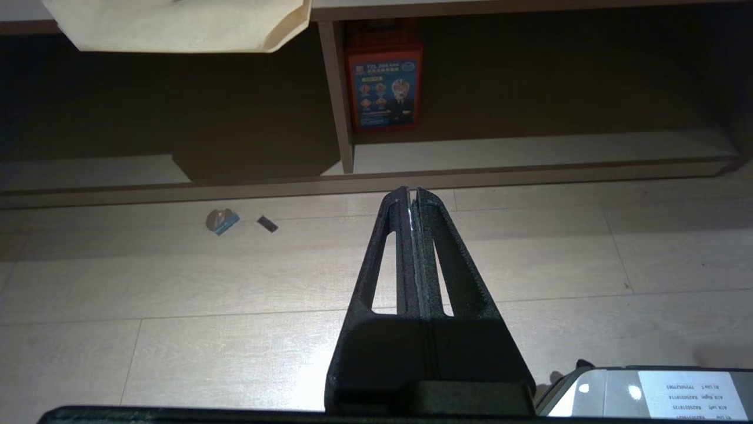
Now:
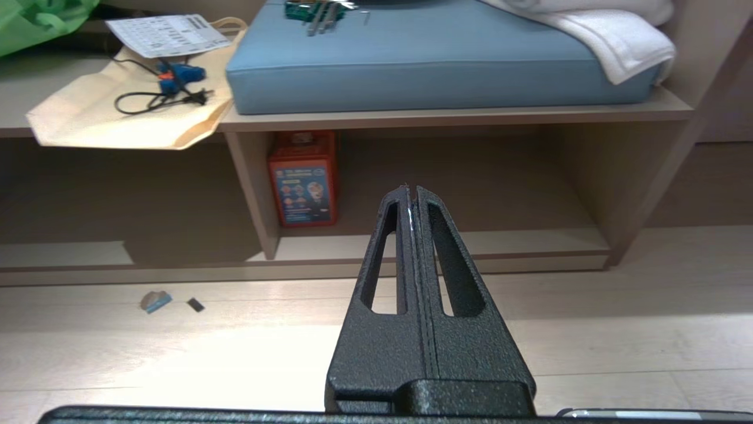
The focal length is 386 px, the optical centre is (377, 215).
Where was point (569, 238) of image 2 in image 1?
[689, 141]
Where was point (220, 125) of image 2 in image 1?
[312, 12]
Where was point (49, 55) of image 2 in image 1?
out of view
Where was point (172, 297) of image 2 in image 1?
[239, 216]
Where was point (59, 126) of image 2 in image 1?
[93, 19]
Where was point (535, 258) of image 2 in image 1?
[647, 165]
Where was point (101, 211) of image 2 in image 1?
[134, 117]
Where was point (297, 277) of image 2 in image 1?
[375, 190]
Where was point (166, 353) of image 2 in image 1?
[250, 278]
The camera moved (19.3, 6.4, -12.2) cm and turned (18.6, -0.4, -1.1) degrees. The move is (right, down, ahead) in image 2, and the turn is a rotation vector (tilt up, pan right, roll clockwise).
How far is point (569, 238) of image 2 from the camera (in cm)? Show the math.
Match in image 1: (689, 141)
Lens distortion: small
Corrected for the turn = (689, 141) rotated by (-18.6, 0.4, 1.1) degrees = (692, 273)
Shift in x = 692 - 569 = 123 px
Pixels from centre = 692 - 377 = 315 px
Depth = (focal length × move right - pixels from centre × move ahead) / shift = (386 × 19.3 - 315 × (-12.2)) / 123 = (7449.8 - (-3843)) / 123 = 11292.8 / 123 = 91.8 cm
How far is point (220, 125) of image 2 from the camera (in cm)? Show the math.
Match in image 1: (312, 12)
Lens distortion: small
Corrected for the turn = (312, 12) rotated by (-18.6, 0.4, 1.1) degrees = (324, 152)
Shift in x = 324 - 220 = 104 px
Pixels from centre = 324 - 377 = -53 px
Depth = (focal length × move right - pixels from centre × move ahead) / shift = (386 × 19.3 - (-53) × (-12.2)) / 104 = (7449.8 - 646.6) / 104 = 6803.2 / 104 = 65.4 cm
